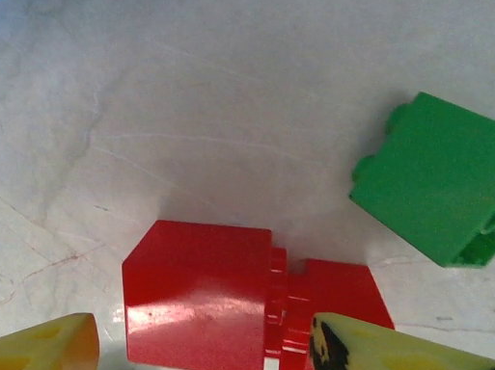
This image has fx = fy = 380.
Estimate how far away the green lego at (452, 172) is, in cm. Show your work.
Real size ≈ 3.1 cm
Edge pixels: (406, 240), (490, 118)
Size in the image = sqrt((490 - 406)^2 + (240 - 118)^2) = 148 px
Depth = focal length * real size / size in the image = 380 * 3.1 / 148 = 8.0 cm
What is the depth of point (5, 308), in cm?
15.3
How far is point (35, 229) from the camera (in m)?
0.14
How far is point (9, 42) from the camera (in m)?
0.12
